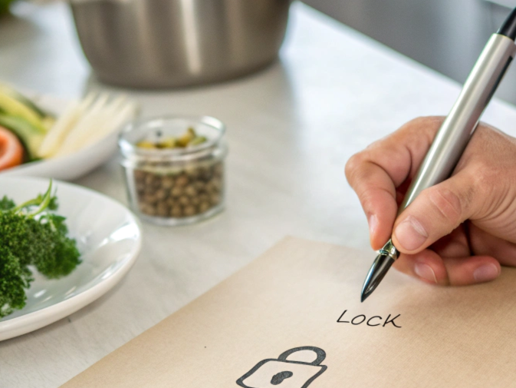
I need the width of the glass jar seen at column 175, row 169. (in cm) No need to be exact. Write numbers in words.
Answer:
Five centimetres
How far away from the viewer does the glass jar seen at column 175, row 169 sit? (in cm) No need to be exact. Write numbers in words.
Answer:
Sixty-five centimetres
